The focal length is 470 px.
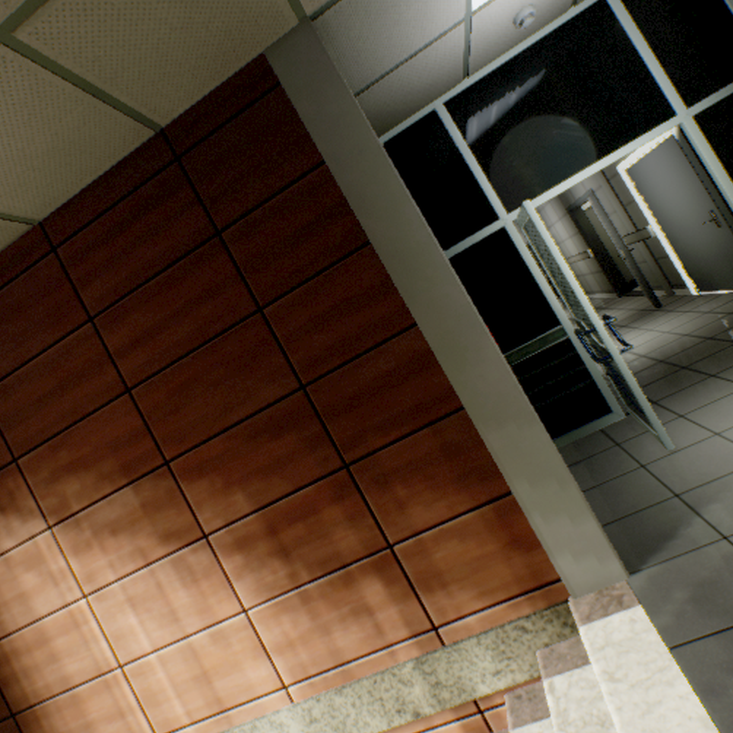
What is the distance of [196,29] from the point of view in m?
2.03

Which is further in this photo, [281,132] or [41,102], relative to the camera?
[281,132]

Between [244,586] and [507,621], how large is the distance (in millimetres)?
1495

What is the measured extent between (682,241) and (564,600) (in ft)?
19.2

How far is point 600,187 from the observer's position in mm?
7828

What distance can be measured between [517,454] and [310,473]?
113cm

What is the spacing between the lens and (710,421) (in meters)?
3.40

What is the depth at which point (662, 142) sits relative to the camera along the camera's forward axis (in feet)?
18.1

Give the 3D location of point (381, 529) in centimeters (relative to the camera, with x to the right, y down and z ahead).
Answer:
(8, 89, 266)

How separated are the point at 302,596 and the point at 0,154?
9.23 ft

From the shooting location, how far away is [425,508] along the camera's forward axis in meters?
2.60

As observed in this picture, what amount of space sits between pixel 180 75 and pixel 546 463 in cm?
270

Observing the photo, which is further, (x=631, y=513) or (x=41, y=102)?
(x=631, y=513)

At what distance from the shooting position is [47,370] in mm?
2933

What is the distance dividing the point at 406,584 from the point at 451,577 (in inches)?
10.0

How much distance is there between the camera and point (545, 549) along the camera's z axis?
8.15 feet

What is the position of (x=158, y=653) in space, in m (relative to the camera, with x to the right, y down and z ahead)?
(-1.32, 1.79, 3.05)

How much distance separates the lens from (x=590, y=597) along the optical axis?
2440mm

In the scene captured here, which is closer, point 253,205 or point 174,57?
point 174,57

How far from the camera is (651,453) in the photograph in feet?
11.2

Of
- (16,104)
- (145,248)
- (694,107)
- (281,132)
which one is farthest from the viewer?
(694,107)

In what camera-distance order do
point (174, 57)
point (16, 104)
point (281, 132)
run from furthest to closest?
1. point (281, 132)
2. point (174, 57)
3. point (16, 104)

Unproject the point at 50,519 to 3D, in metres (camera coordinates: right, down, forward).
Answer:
(-2.07, 0.99, 3.07)
